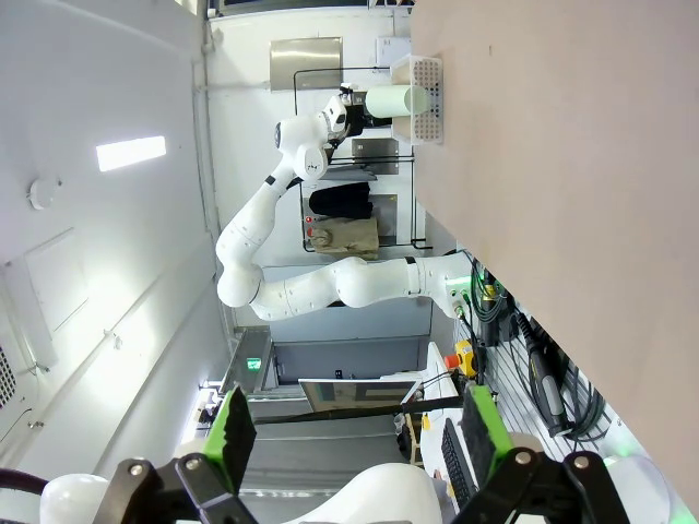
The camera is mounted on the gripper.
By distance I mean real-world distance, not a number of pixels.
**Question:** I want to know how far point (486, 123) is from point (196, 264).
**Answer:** Approximately 357.0 cm.

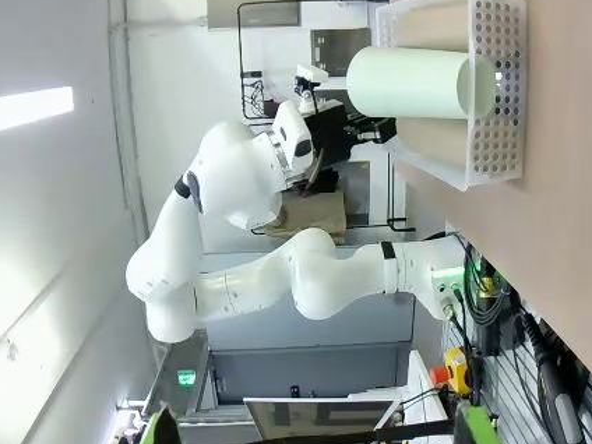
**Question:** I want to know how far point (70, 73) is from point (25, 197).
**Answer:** Approximately 99.7 cm.

